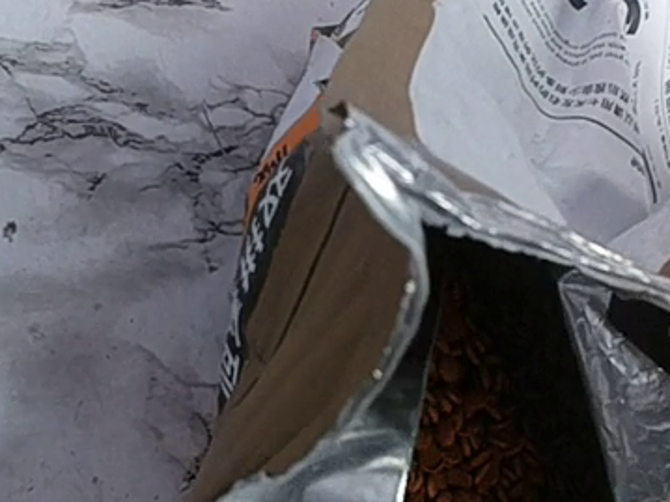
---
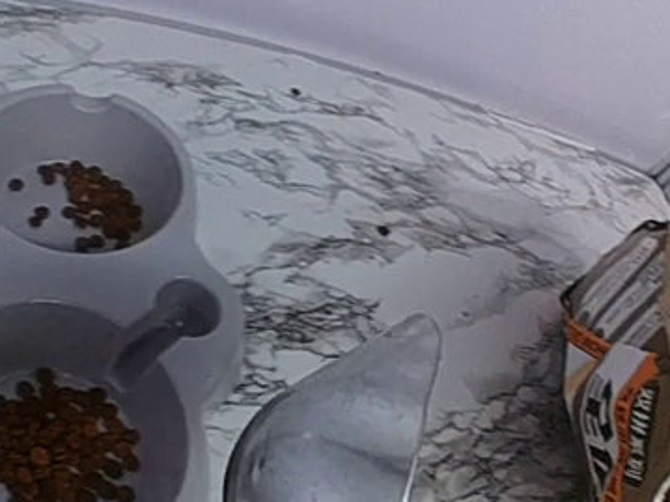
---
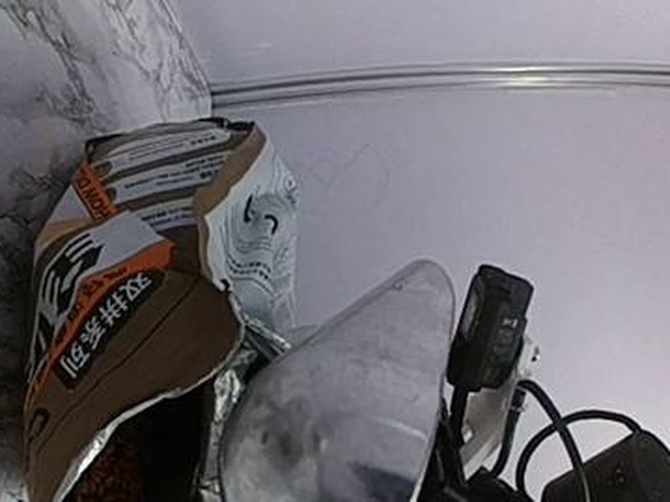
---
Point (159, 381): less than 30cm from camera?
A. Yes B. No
A
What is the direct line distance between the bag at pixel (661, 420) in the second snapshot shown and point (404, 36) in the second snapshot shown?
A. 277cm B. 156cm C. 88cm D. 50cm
D
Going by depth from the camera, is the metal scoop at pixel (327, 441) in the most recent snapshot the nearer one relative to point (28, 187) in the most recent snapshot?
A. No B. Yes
B
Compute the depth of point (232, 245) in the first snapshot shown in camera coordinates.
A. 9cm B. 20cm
B
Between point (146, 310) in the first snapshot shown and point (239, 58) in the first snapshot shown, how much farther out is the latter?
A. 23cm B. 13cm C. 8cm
C
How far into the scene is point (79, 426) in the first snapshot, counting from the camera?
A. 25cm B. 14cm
B
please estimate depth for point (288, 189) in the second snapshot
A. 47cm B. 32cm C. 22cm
A
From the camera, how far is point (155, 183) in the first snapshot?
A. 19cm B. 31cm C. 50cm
A
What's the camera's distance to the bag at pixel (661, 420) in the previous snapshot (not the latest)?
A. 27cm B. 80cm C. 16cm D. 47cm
A
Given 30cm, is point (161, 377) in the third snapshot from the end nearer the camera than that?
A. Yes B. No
A
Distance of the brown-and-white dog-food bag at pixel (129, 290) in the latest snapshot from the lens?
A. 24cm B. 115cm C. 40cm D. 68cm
A
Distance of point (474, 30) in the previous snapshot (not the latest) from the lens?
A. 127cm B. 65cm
B
